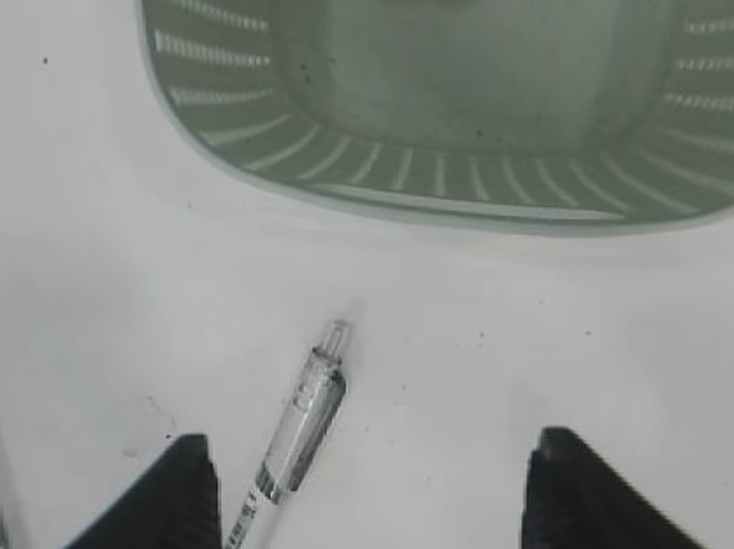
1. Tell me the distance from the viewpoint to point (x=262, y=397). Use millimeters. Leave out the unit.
289
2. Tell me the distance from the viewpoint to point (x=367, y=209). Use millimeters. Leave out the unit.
180
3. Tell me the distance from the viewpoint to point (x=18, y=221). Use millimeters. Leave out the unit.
286
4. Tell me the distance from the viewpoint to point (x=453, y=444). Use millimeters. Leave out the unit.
287
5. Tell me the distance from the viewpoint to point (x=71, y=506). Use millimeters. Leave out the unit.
300
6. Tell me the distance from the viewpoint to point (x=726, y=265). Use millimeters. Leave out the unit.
272
